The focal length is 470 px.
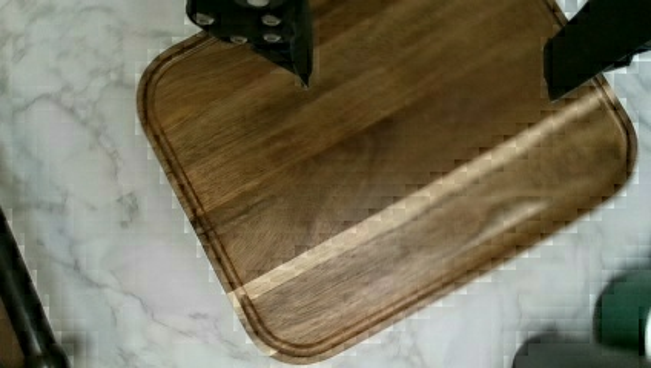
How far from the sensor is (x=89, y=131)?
441 millimetres

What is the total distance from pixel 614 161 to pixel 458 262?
0.171m

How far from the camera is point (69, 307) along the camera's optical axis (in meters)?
0.425

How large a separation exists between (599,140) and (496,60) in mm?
118

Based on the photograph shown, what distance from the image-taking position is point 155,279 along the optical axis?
427 millimetres

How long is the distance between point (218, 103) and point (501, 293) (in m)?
0.308

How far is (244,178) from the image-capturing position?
0.425 metres

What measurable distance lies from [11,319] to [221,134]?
0.213m

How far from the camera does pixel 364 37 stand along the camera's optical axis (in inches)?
17.32

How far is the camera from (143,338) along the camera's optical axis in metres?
0.422

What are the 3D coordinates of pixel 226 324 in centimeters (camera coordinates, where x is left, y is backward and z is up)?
(9.4, -42.3, -13.0)

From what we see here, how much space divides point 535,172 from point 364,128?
159 millimetres

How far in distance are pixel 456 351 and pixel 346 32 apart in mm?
306

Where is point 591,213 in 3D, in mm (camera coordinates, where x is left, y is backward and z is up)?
(-237, -434, -32)

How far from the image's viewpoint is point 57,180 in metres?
0.436

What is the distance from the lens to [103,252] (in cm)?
43.0

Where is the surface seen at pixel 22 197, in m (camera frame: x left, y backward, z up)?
(0.284, -0.435, -0.016)

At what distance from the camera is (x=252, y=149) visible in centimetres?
42.8
